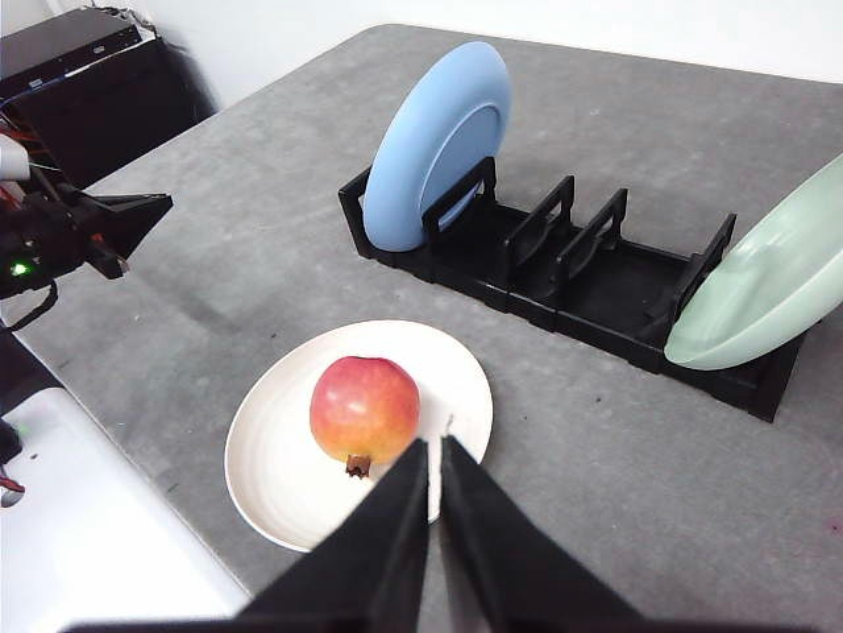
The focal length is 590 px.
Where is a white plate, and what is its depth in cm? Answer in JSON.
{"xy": [294, 493], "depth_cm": 42.7}
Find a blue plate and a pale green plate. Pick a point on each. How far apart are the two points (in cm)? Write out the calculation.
Blue plate: at (449, 124), depth ≈ 46.8 cm
Pale green plate: at (788, 249), depth ≈ 44.8 cm
Gap across the image ≈ 27.2 cm
Depth gap = 46.8 − 44.8 = 2.0 cm
Distance = √(gap across the image² + depth gap²) = √(27.2² + 2.0²) = 27.3 cm
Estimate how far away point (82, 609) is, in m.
0.401
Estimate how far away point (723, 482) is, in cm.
38.8
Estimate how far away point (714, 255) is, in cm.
45.5
